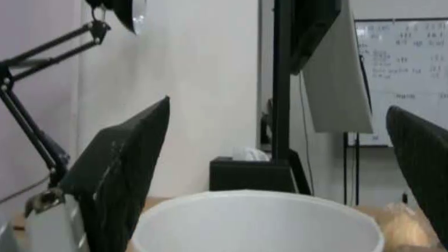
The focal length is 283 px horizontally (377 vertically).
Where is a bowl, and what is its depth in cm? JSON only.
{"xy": [255, 241], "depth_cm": 36.5}
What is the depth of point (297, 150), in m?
2.96
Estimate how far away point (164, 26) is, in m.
0.83
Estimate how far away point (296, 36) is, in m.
1.01
